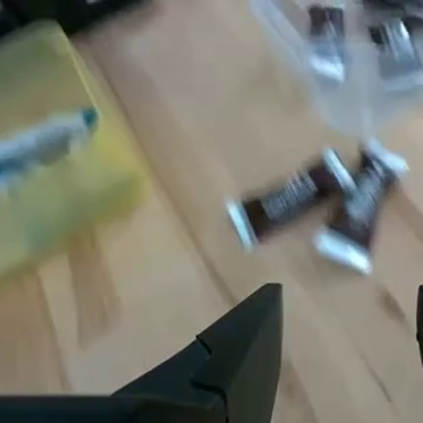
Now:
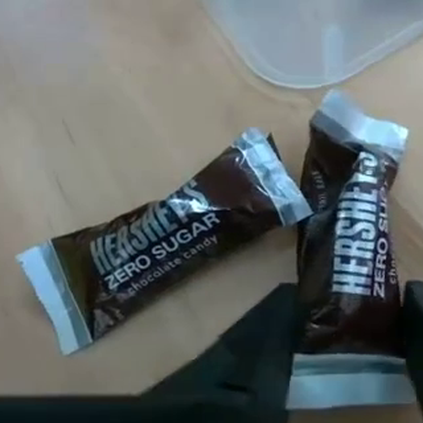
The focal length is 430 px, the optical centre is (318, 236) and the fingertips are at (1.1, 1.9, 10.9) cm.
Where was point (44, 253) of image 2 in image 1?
[237, 207]
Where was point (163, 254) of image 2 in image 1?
[294, 204]
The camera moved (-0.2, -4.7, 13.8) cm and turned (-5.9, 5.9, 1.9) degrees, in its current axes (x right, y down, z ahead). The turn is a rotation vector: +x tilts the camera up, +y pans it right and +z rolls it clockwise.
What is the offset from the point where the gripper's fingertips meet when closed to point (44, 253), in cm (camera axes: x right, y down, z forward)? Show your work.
Match in image 1: (237, 207)
Lens distortion: small
Without the rotation = (237, 207) rotated by (5.9, -5.9, -1.9) degrees = (187, 164)
Parallax in x = 187 - 44 = 143 px
Pixels from centre = 187 - 318 = -131 px
Depth = (focal length * move right - pixels from centre * move ahead) / parallax = (430 * (-0.2) - (-131) * 13.8) / 143 = (-86 - (-1807.8)) / 143 = 1721.8 / 143 = 12.0 cm
Right of the camera = (x - centre x) * depth / focal length = (44 - 318) * 12.0 / 430 = -7.6 cm
Down from the camera = (y - centre y) * depth / focal length = (253 - 236) * 12.0 / 430 = 0.5 cm
Offset = (right, down, depth) - fingertips = (-7.6, 0.5, 12.0) - (1.1, 1.9, 10.9) = (-8.7, -1.4, 1.1) cm
Between the fingers? no
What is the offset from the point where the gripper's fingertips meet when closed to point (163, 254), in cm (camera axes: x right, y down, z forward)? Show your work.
Match in image 1: (294, 204)
Lens distortion: small
Without the rotation = (294, 204) rotated by (5.9, -5.9, -1.9) degrees = (247, 160)
Parallax in y = 160 - 254 = -94 px
Pixels from centre = 160 - 236 = -76 px
Depth = (focal length * move down - pixels from centre * move ahead) / parallax = (430 * (-4.7) - (-76) * 13.8) / (-94) = (-2021 - (-1048.8)) / (-94) = -972.2 / (-94) = 10.3 cm
Right of the camera = (x - centre x) * depth / focal length = (163 - 318) * 10.3 / 430 = -3.7 cm
Down from the camera = (y - centre y) * depth / focal length = (254 - 236) * 10.3 / 430 = 0.4 cm
Offset = (right, down, depth) - fingertips = (-3.7, 0.4, 10.3) - (1.1, 1.9, 10.9) = (-4.8, -1.5, -0.6) cm
Between the fingers? maybe
